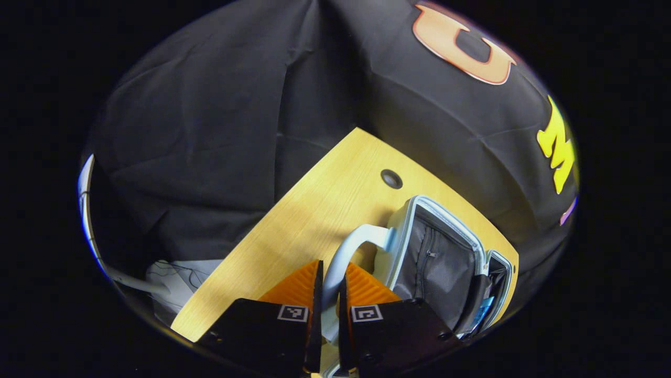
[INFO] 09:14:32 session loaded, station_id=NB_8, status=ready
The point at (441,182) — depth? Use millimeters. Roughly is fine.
406
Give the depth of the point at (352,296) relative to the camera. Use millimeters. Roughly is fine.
82
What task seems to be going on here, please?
Gripping the pale handle by the case
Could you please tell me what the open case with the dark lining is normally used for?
Storing and carrying things
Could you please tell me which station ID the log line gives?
The station ID in the log line is NB_8.
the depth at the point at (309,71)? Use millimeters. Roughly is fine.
310
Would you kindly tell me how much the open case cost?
The photo can't tell me that
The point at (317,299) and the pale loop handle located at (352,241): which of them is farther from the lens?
pale loop handle located at (352,241)
